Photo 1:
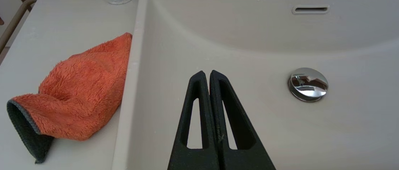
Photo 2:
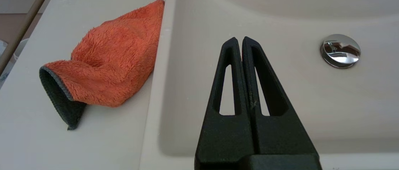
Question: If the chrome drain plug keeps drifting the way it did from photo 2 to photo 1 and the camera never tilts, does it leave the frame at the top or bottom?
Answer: Bottom

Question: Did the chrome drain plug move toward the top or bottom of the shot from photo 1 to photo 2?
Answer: Top

